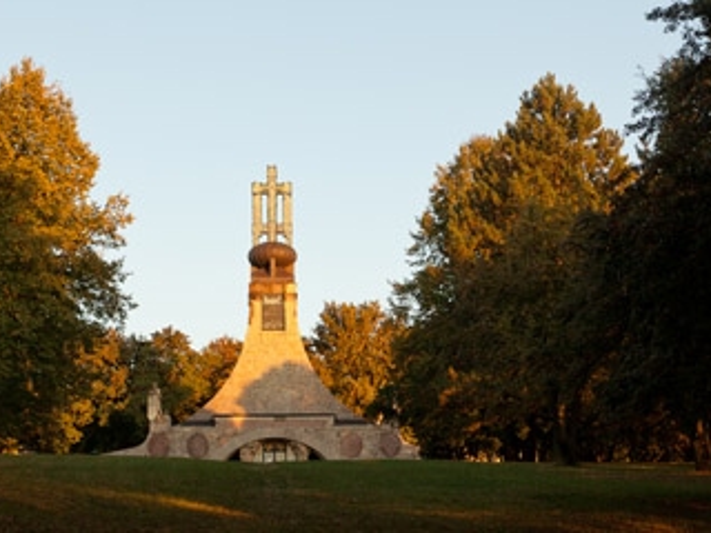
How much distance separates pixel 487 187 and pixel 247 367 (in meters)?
15.3

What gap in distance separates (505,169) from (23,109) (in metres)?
27.1

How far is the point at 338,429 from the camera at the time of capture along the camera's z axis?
57553 mm

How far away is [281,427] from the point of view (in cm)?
5806

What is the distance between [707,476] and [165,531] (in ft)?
72.9

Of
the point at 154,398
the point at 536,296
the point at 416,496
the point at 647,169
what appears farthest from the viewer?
the point at 154,398

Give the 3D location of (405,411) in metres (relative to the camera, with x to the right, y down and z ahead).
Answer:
(2.37, 6.97, 60.28)

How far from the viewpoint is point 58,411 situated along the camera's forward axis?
1913 inches

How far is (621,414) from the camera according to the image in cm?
2091

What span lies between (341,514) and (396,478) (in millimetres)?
10760

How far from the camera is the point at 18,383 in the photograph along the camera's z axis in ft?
130

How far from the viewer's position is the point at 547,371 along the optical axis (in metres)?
34.2

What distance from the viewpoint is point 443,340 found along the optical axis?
5203 centimetres

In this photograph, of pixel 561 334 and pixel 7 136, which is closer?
pixel 561 334

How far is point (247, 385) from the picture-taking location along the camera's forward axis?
5901 cm

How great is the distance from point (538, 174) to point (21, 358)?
32.1 m

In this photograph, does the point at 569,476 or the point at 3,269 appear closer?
the point at 569,476

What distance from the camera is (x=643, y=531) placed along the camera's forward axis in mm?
16786

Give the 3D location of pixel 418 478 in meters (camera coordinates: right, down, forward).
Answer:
(1.48, 4.98, 29.58)

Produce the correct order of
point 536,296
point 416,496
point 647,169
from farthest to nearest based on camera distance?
point 536,296, point 416,496, point 647,169

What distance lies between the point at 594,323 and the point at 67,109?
1316 inches

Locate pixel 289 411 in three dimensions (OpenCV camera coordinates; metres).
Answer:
(-3.06, 6.78, 58.30)

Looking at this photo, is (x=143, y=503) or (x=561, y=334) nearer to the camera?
(x=143, y=503)
